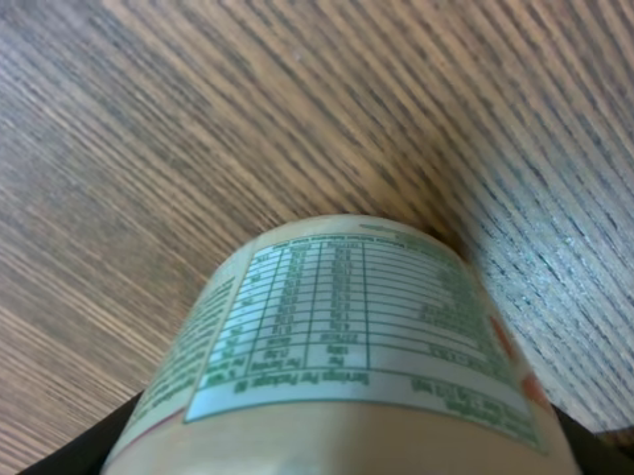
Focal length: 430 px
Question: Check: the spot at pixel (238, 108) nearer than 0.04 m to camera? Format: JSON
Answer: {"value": false}

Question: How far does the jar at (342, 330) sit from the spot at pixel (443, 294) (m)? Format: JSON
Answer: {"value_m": 0.021}

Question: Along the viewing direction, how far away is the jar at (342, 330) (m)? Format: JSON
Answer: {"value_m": 0.062}

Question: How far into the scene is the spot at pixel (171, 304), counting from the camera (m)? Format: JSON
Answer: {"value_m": 0.106}

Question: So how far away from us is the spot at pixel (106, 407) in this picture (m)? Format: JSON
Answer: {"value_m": 0.129}

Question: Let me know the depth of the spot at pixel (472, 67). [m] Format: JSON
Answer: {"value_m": 0.073}

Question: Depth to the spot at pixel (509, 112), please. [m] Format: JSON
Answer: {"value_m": 0.076}

